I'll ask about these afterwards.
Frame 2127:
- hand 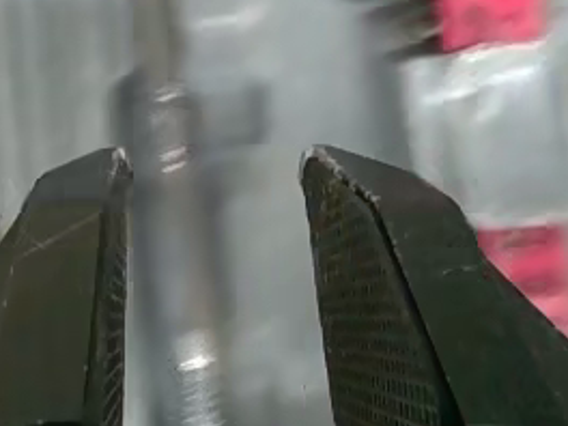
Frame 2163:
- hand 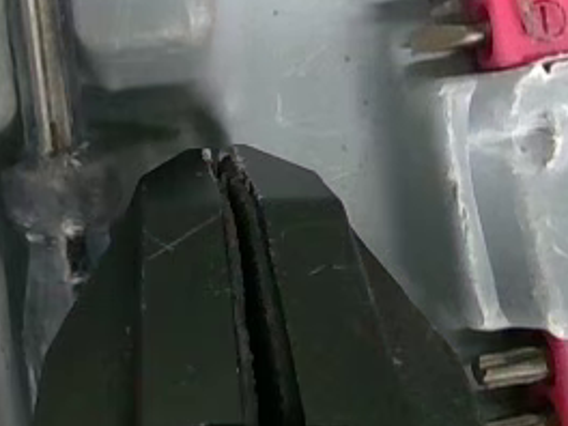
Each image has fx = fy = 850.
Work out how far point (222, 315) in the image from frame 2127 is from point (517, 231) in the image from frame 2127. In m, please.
Around 0.053m.
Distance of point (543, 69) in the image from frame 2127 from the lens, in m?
Around 0.156m.
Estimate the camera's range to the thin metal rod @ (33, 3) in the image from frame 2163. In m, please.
Around 0.088m.
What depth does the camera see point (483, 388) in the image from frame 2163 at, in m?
Around 0.108m.
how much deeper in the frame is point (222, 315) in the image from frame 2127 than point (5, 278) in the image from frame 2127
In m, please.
Around 0.081m.
